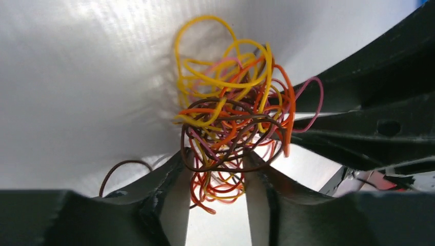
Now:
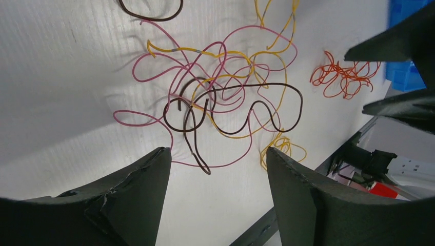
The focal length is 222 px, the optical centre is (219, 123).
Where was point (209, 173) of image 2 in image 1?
out of view
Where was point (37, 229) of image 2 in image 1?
on the gripper
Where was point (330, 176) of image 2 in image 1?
[346, 180]
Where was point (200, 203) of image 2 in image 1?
out of view
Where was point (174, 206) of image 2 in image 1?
out of view
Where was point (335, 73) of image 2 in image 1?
hidden
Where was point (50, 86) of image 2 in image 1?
out of view
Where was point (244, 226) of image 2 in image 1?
out of view
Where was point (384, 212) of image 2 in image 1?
on the gripper
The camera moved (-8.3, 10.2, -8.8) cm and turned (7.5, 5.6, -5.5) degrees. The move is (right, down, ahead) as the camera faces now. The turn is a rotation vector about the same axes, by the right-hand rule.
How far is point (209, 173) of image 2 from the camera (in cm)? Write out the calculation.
In image 1: out of view, so can't triangulate
Depth by eye ≈ 27.3 cm
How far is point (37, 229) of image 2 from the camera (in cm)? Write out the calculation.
In image 1: it moves with the camera, so can't triangulate
Depth by eye ≈ 4.6 cm
